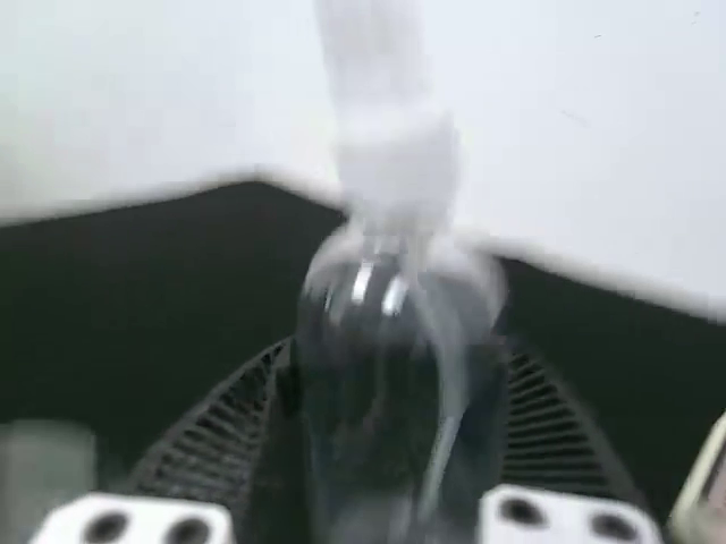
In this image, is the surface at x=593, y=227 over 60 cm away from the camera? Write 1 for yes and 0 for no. 0
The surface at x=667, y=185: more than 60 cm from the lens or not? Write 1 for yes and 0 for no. 0
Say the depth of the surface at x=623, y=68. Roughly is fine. 29 cm
